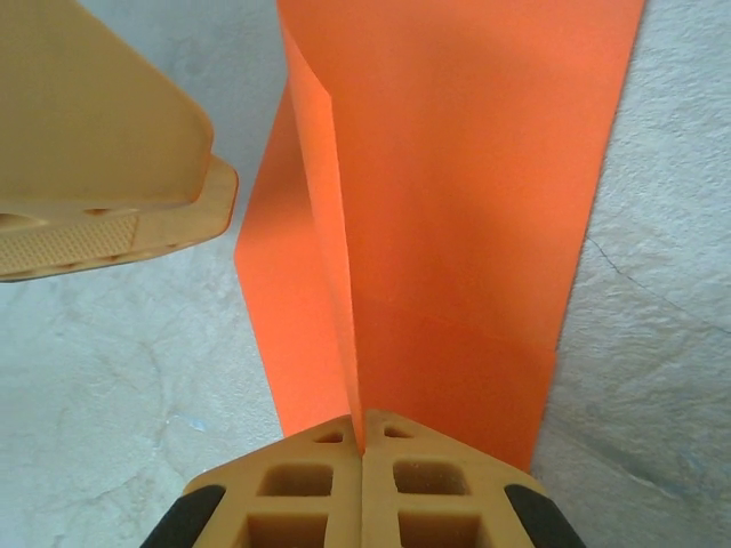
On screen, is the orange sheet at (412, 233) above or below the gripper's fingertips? Above.
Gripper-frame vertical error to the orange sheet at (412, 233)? Up: 3.2 centimetres.
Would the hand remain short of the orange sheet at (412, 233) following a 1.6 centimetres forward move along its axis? Yep.
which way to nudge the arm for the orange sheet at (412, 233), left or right Right.
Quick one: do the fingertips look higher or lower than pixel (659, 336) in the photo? Lower.
